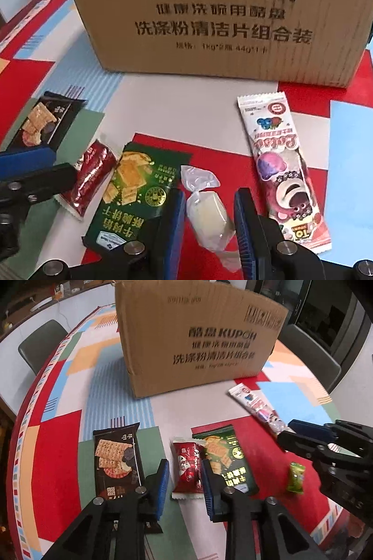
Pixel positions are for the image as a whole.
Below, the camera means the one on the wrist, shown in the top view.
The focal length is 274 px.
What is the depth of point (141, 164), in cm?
19.0
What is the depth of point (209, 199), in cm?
11.7
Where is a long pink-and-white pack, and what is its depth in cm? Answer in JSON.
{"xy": [277, 163], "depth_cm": 18.0}
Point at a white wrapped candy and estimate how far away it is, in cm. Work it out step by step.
Position in the image: (208, 217)
Edge pixels: (190, 224), (227, 213)
Size in pixels = sqrt((227 - 190)^2 + (224 - 213)^2) = 39 px
Real size: about 1.7 cm
Distance = focal length * real size / size in pixels = 274 * 1.7 / 39 = 11.9 cm
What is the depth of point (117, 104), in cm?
23.7
